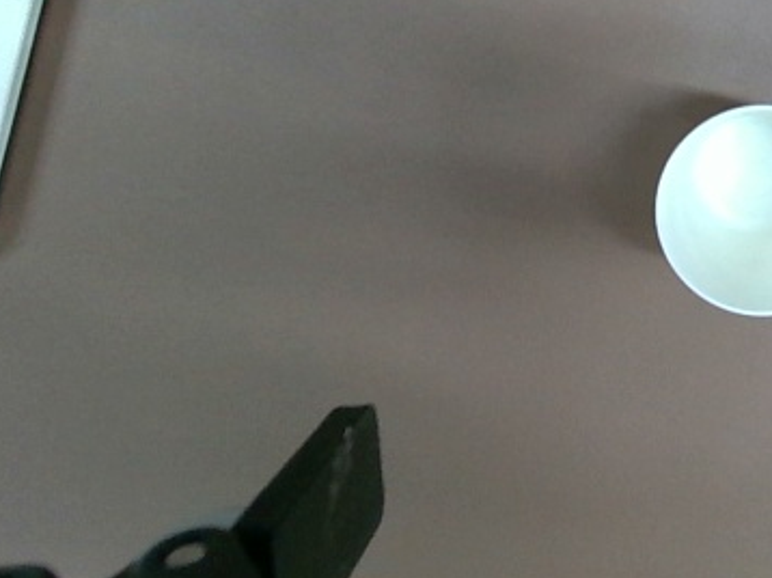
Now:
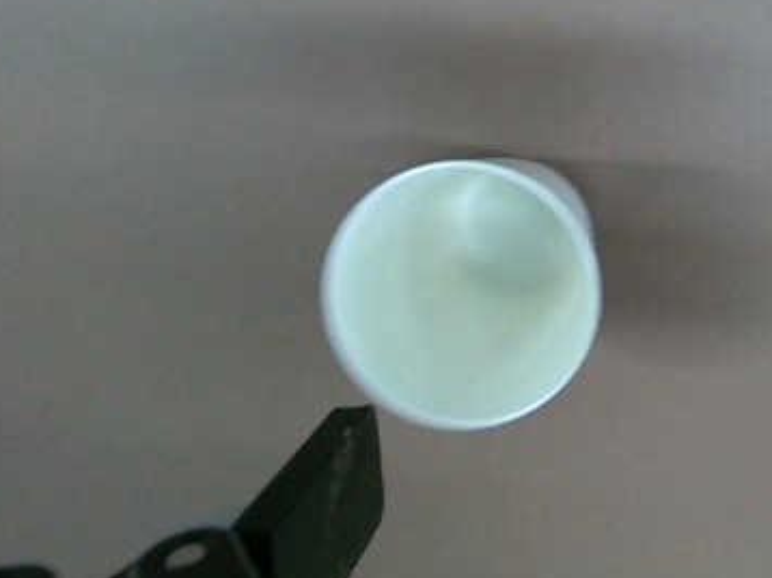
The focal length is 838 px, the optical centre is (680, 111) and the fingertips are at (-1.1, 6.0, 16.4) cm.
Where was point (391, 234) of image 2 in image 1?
[683, 165]
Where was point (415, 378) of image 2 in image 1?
[699, 274]
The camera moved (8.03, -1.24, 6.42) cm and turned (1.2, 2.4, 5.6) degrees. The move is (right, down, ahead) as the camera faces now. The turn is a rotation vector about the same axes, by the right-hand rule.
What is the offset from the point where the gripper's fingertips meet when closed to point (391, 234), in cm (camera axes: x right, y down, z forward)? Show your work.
Same point in image 1: (683, 165)
Lens distortion: small
With the camera's turn undone = (683, 165) rotated by (-1.2, -2.4, -5.6) degrees = (654, 184)
Disparity in x = 654 − 391 = 263 px
Pixels from centre = 654 − 680 = -26 px
Depth = (focal length × move right − pixels from centre × move ahead) ÷ disparity = (838 × 8.03 − (-26) × 6.42) ÷ 263 = (6729.14 − (-166.92)) ÷ 263 = 6896.06 ÷ 263 = 26.2 cm
Right of the camera = (x − centre x) × depth ÷ focal length = (391 − 680) × 26.2 ÷ 838 = -9.0 cm
Down from the camera = (y − centre y) × depth ÷ focal length = (234 − 111) × 26.2 ÷ 838 = 3.8 cm
Offset = (right, down, depth) − fingertips = (-9.0, 3.8, 26.2) − (-1.1, 6.0, 16.4) = (-7.9, -2.2, 9.8) cm
Between the fingers? no
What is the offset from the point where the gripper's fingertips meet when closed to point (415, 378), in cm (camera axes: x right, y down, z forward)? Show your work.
Same point in image 1: (699, 274)
Lens distortion: small
With the camera's turn undone = (699, 274) rotated by (-1.2, -2.4, -5.6) degrees = (681, 291)
Disparity in x = 681 − 415 = 266 px
Pixels from centre = 681 − 680 = 1 px
Depth = (focal length × move right − pixels from centre × move ahead) ÷ disparity = (838 × 8.03 − 1 × 6.42) ÷ 266 = (6729.14 − 6.42) ÷ 266 = 6722.72 ÷ 266 = 25.3 cm
Right of the camera = (x − centre x) × depth ÷ focal length = (415 − 680) × 25.3 ÷ 838 = -8.0 cm
Down from the camera = (y − centre y) × depth ÷ focal length = (378 − 111) × 25.3 ÷ 838 = 8.1 cm
Offset = (right, down, depth) − fingertips = (-8.0, 8.1, 25.3) − (-1.1, 6.0, 16.4) = (-6.9, 2.1, 8.9) cm
Between the fingers? no
